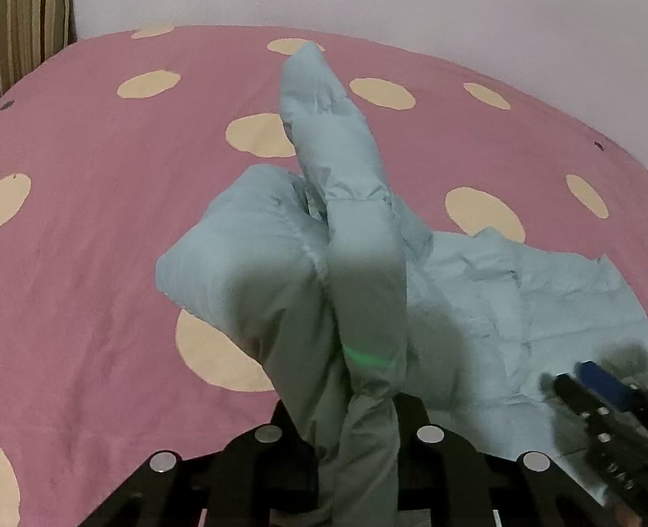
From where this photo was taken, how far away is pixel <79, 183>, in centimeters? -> 28.4
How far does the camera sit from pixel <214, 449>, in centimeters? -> 18.1
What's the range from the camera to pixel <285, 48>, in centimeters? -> 53.8
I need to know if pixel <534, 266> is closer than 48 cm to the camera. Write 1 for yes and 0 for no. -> 1
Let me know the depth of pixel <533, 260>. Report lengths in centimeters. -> 26.1
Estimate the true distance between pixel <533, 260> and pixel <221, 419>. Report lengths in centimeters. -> 27.8
